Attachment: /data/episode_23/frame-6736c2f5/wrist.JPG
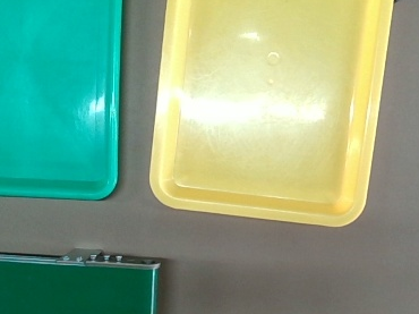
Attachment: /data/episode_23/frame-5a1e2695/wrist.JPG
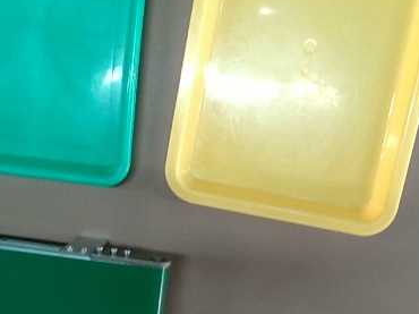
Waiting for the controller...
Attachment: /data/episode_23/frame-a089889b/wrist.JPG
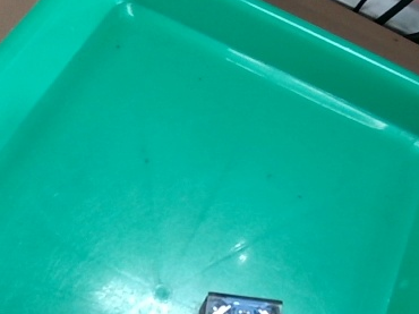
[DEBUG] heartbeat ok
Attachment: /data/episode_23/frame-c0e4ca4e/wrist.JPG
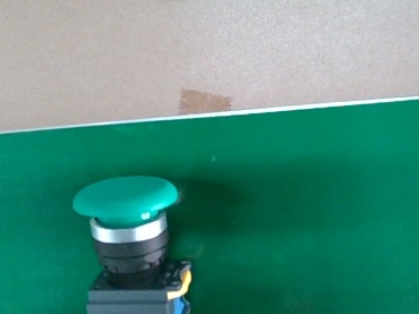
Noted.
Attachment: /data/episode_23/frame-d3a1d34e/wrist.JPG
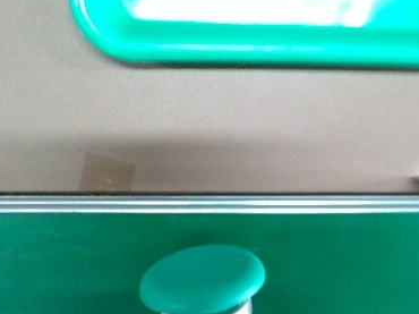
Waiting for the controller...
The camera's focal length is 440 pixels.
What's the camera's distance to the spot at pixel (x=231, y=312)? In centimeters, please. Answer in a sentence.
The range from the camera to the spot at pixel (x=231, y=312) is 13.4 cm.
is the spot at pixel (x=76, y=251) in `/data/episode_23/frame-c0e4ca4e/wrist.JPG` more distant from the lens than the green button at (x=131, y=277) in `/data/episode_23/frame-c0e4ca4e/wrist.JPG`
yes
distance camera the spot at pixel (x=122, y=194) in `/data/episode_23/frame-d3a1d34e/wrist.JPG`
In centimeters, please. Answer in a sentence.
Seen from the camera, the spot at pixel (x=122, y=194) in `/data/episode_23/frame-d3a1d34e/wrist.JPG` lies at a depth of 26.8 cm.
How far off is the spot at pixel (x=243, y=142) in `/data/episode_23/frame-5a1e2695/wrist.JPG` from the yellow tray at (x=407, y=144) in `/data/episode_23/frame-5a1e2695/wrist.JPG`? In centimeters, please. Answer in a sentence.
Going straight from the yellow tray at (x=407, y=144) in `/data/episode_23/frame-5a1e2695/wrist.JPG` to the spot at pixel (x=243, y=142) in `/data/episode_23/frame-5a1e2695/wrist.JPG` covers 18.2 cm.
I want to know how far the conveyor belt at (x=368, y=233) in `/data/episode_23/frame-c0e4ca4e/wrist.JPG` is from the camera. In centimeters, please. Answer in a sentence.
The camera is separated from the conveyor belt at (x=368, y=233) in `/data/episode_23/frame-c0e4ca4e/wrist.JPG` by 17.8 cm.
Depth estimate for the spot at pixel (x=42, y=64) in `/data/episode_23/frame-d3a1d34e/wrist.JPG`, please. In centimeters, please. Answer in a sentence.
The picture puts the spot at pixel (x=42, y=64) in `/data/episode_23/frame-d3a1d34e/wrist.JPG` at a depth of 25.6 cm.
